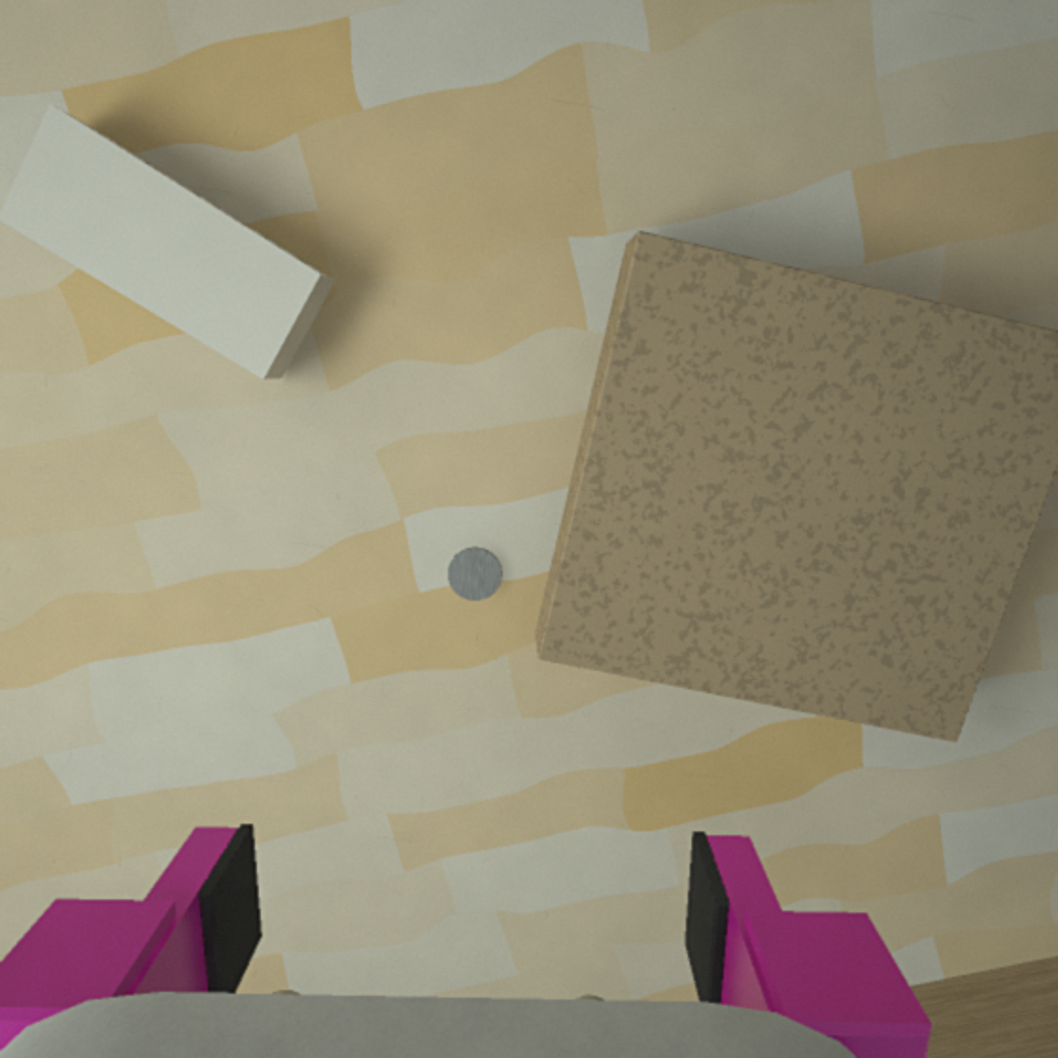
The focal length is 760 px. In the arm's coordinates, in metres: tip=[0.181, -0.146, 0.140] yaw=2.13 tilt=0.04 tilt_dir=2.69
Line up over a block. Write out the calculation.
Block: at (163, 246)
Spot straight below the gripper: (496, 562)
Error right in the picture ~ -0.132 m
Error up in the picture ~ 0.134 m
Picture right, in the arm's axes = (cos(yaw), sin(yaw)) = (cos(2.13), sin(2.13)) = (-0.531, 0.848)
Picture up, in the arm's axes = (-sin(yaw), cos(yaw)) = (-0.848, -0.531)
Move = error right * picture right + error up * picture up = -0.132 * (-0.531, 0.848) + 0.134 * (-0.848, -0.531) = (-0.044, -0.183) m
Target = tip + move = (0.181, -0.146) + (-0.044, -0.183) = (0.137, -0.329) m
Distance to move = sqrt((-0.044)**2 + (-0.183)**2) = 0.188 m
Lined up already (within 0.02 m)? 0.188 >= 0.02, so no
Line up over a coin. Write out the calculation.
Coin: at (475, 573)
Spot straight below the gripper: (496, 562)
Error right in the picture ~ -0.010 m
Error up in the picture ~ -0.005 m
Picture right, in the arm's axes = (cos(yaw), sin(yaw)) = (cos(2.13), sin(2.13)) = (-0.531, 0.848)
Picture up, in the arm's axes = (-sin(yaw), cos(yaw)) = (-0.848, -0.531)
Move = error right * picture right + error up * picture up = -0.010 * (-0.531, 0.848) + (-0.005) * (-0.848, -0.531) = (0.010, -0.006) m
Target = tip + move = (0.181, -0.146) + (0.010, -0.006) = (0.191, -0.152) m
Distance to move = sqrt(0.010**2 + (-0.006)**2) = 0.012 m
Lined up already (within 0.02 m)? 0.012 < 0.02, so yes
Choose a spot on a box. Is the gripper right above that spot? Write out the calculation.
Box: at (800, 490)
Spot straight below the gripper: (496, 562)
Error right in the picture ~ 0.126 m
Error up in the picture ~ 0.041 m
Picture right, in the arm's axes = (cos(yaw), sin(yaw)) = (cos(2.13), sin(2.13)) = (-0.531, 0.848)
Picture up, in the arm's axes = (-sin(yaw), cos(yaw)) = (-0.848, -0.531)
Move = error right * picture right + error up * picture up = 0.126 * (-0.531, 0.848) + 0.041 * (-0.848, -0.531) = (-0.102, 0.085) m
Target = tip + move = (0.181, -0.146) + (-0.102, 0.085) = (0.079, -0.061) m
Distance to move = sqrt((-0.102)**2 + 0.085**2) = 0.133 m
Lined up (within 0.02 m)? 0.133 >= 0.02, so no
